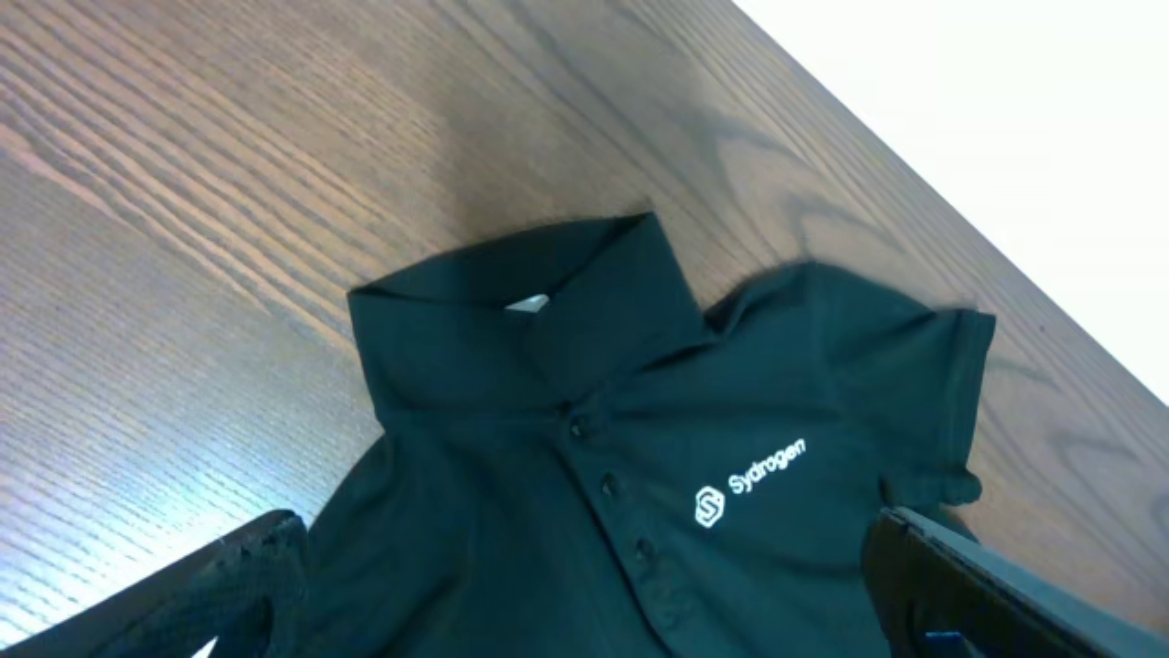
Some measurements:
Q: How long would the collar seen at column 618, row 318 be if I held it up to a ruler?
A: Around 0.192 m
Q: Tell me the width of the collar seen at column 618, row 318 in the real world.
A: Around 0.090 m
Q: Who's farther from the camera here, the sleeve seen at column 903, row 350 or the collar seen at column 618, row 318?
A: The sleeve
